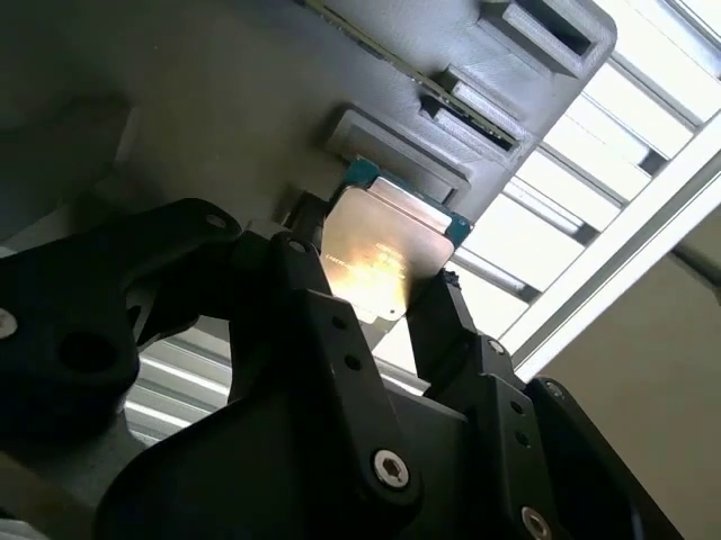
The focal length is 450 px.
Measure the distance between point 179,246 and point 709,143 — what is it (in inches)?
8.48

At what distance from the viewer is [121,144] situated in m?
0.176

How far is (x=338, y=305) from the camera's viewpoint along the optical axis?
0.092 meters

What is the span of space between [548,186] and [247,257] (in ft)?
0.473

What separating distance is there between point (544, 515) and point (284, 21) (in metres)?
0.163

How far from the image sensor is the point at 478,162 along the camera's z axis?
18.2 cm

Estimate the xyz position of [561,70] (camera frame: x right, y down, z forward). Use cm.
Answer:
(6.8, -6.7, 14.9)

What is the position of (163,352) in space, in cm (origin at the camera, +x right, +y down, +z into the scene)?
(-10.6, 4.5, 24.1)

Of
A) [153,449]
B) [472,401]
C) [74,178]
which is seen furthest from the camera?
[74,178]

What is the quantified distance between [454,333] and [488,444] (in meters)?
0.053

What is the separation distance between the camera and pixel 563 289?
22.6 centimetres

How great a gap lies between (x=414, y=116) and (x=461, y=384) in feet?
0.355

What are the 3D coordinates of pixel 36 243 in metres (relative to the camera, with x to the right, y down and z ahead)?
(-0.146, -0.012, 0.199)

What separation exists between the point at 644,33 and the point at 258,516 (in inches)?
7.96

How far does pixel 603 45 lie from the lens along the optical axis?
0.460 feet

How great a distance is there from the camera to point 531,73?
16.4 cm

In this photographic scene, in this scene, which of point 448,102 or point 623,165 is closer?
point 448,102

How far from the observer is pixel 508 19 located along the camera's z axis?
0.449 feet

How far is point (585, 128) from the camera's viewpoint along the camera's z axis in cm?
18.4

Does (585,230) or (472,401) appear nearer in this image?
(472,401)

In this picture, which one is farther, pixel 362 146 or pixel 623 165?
pixel 623 165

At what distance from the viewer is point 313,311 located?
8.6 centimetres

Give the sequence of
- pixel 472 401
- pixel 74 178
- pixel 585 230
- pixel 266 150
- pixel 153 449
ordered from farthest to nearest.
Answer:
pixel 585 230 → pixel 266 150 → pixel 74 178 → pixel 472 401 → pixel 153 449
